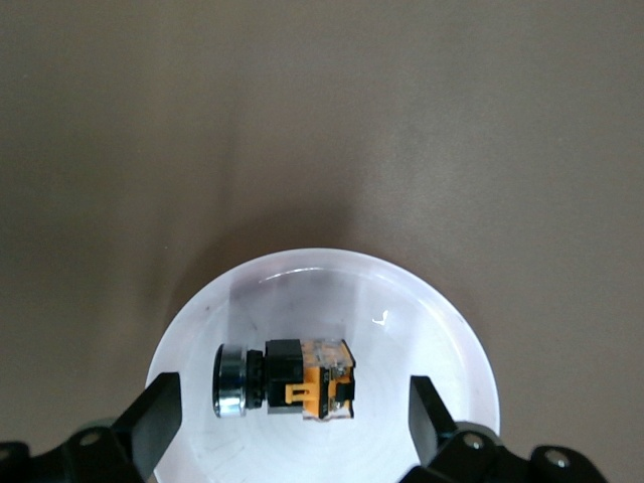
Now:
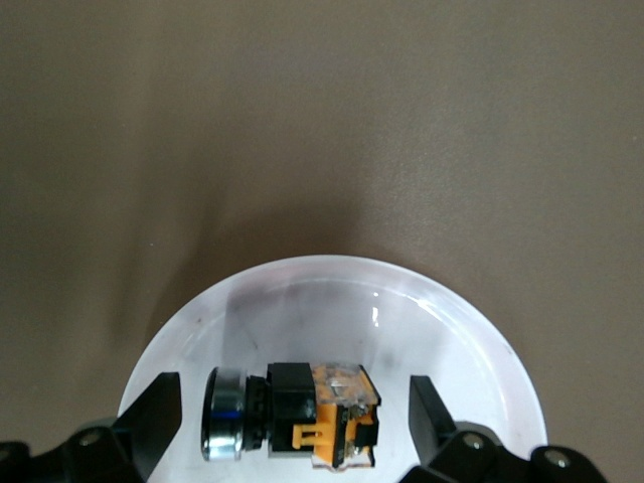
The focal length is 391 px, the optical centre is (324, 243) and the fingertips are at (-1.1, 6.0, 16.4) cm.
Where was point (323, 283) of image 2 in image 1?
[308, 272]
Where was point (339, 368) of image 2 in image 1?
[325, 342]
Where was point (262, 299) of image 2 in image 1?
[258, 288]
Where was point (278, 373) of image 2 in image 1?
[273, 348]
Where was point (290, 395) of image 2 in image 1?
[282, 362]
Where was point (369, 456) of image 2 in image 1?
[349, 409]
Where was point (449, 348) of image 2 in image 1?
[417, 324]
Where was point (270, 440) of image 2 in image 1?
[268, 399]
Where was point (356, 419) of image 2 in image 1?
[336, 379]
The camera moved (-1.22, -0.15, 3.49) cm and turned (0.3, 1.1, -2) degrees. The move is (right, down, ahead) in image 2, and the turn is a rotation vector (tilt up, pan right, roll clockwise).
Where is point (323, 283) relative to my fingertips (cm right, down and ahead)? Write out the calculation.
In image 1: (308, 272)
Lens distortion: small
Without the rotation = (308, 272) rotated by (-0.3, -1.1, 2) degrees = (299, 273)
Parallax in x = 299 - 323 = -24 px
Pixels from centre = 299 - 324 = -25 px
Depth = (focal length * move right - pixels from centre * move ahead) / parallax = (391 * (-1.22) - (-25) * 3.49) / (-24) = (-477.02 - (-87.25)) / (-24) = -389.77 / (-24) = 16.2 cm
Right of the camera = (x - centre x) * depth / focal length = (323 - 324) * 16.2 / 391 = 0.0 cm
Down from the camera = (y - centre y) * depth / focal length = (283 - 243) * 16.2 / 391 = 1.7 cm
From the fingertips = (right, down, depth) - fingertips = (0.0, 1.7, 16.2) - (-1.1, 6.0, 16.4) = (1.1, -4.3, -0.2) cm
Between the fingers? no
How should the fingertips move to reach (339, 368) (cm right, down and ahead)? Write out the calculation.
In image 1: (325, 342)
Lens distortion: small
Without the rotation = (325, 342) rotated by (-0.3, -1.1, 2) degrees = (314, 344)
Parallax in x = 314 - 339 = -25 px
Pixels from centre = 314 - 324 = -10 px
Depth = (focal length * move right - pixels from centre * move ahead) / parallax = (391 * (-1.22) - (-10) * 3.49) / (-25) = (-477.02 - (-34.9)) / (-25) = -442.12 / (-25) = 17.7 cm
Right of the camera = (x - centre x) * depth / focal length = (339 - 324) * 17.7 / 391 = 0.7 cm
Down from the camera = (y - centre y) * depth / focal length = (368 - 243) * 17.7 / 391 = 5.7 cm
From the fingertips = (right, down, depth) - fingertips = (0.7, 5.7, 17.7) - (-1.1, 6.0, 16.4) = (1.8, -0.3, 1.3) cm
Between the fingers? maybe
